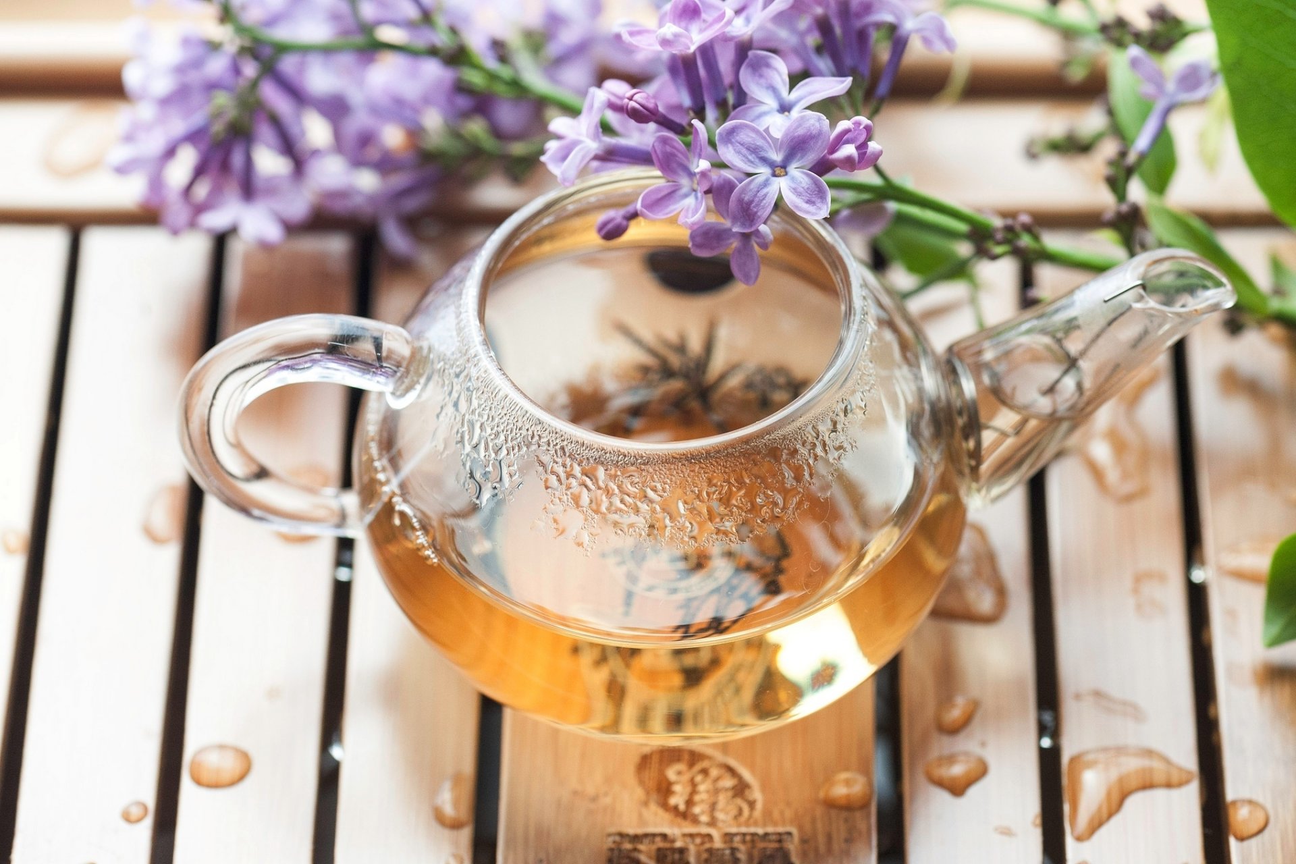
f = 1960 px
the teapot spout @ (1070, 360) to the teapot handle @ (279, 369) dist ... 4.7 inches
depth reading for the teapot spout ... 11.7 inches
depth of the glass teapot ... 10.5 inches
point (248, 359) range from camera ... 11.2 inches
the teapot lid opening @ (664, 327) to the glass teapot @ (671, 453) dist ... 2.8 inches
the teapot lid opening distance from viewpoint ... 13.2 inches
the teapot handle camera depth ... 11.2 inches
